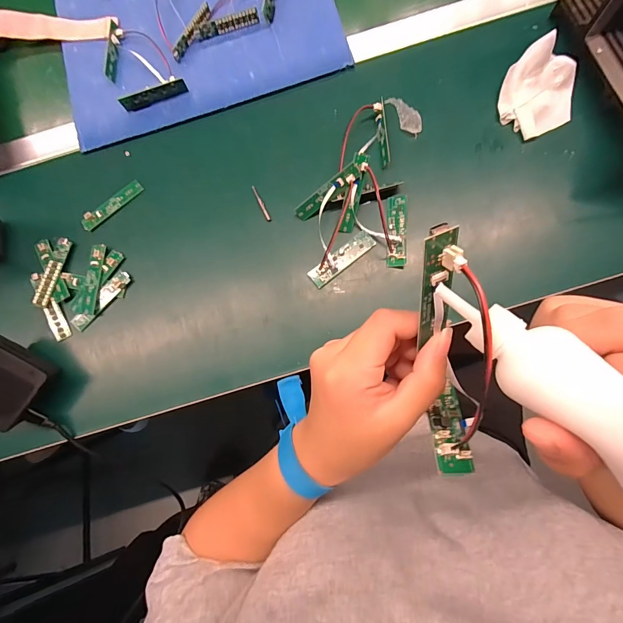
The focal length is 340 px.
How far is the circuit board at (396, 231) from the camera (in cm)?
39.1
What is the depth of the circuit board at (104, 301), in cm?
40.4
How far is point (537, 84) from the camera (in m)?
0.372
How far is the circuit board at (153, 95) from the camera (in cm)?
42.7
